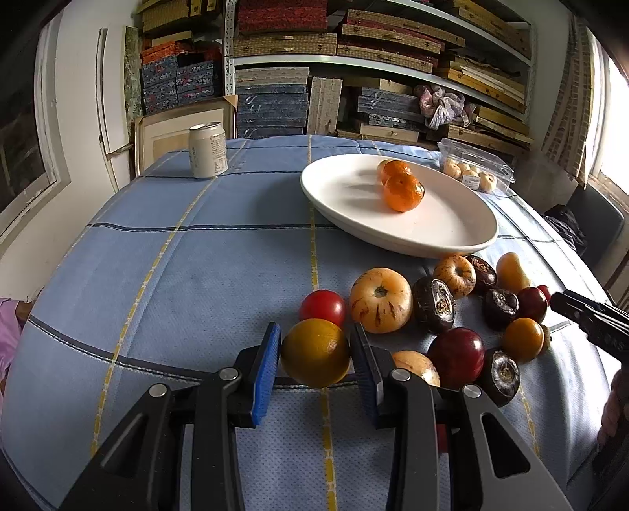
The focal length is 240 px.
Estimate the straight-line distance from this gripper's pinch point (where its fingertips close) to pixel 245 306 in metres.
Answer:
0.071

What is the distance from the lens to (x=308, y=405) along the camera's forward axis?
126 mm

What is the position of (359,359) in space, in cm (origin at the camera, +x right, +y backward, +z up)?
(1.8, -9.7, -3.9)

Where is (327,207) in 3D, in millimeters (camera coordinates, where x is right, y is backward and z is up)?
(10, -214, 54)

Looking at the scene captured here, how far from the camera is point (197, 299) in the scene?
177 millimetres

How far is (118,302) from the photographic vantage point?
0.163m

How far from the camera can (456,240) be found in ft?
0.806

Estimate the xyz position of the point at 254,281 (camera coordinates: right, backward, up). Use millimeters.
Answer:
(-51, -196, -11)

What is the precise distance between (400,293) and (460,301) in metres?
0.081

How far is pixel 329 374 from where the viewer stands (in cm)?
10.7

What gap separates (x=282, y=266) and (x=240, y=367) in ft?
0.430

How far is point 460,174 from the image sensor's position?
16.49 inches

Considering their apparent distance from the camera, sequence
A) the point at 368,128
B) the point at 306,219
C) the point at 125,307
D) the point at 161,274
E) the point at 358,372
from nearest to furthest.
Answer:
1. the point at 358,372
2. the point at 125,307
3. the point at 161,274
4. the point at 306,219
5. the point at 368,128

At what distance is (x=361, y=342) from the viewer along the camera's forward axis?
4.01 inches

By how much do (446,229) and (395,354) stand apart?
0.670 feet

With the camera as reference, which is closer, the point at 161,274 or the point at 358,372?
the point at 358,372

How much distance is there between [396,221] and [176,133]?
1310 millimetres

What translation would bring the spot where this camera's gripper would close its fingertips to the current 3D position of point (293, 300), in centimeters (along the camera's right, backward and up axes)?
(-1.7, -5.3, 1.0)

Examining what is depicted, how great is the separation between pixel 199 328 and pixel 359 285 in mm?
120

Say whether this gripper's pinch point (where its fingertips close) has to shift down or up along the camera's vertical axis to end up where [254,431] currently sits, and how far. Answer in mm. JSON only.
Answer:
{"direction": "down", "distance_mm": 59}

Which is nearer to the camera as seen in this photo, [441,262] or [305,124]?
[441,262]

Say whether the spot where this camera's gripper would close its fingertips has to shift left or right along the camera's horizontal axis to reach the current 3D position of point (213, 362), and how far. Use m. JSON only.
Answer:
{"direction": "left", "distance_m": 0.068}

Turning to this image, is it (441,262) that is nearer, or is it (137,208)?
(441,262)

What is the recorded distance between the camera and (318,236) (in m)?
0.243

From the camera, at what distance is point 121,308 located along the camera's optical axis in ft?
0.522

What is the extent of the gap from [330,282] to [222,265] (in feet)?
0.321

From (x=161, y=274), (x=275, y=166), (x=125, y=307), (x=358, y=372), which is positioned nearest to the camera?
(x=358, y=372)
